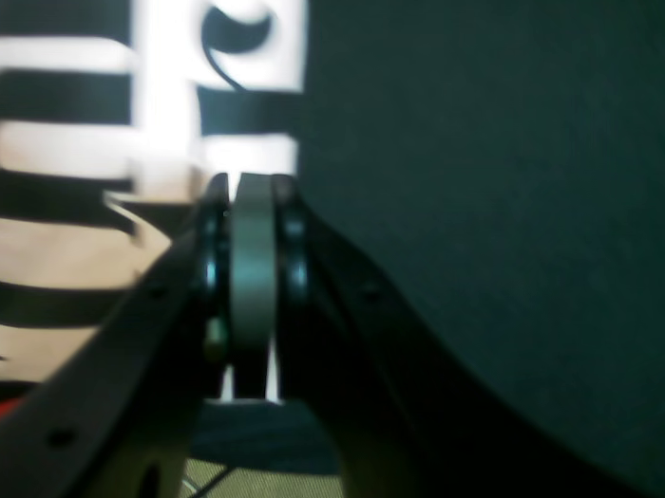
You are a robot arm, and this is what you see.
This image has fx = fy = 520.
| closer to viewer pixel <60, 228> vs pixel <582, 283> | pixel <60, 228> |
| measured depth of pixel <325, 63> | 0.178 metres |
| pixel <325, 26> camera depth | 0.175 metres |
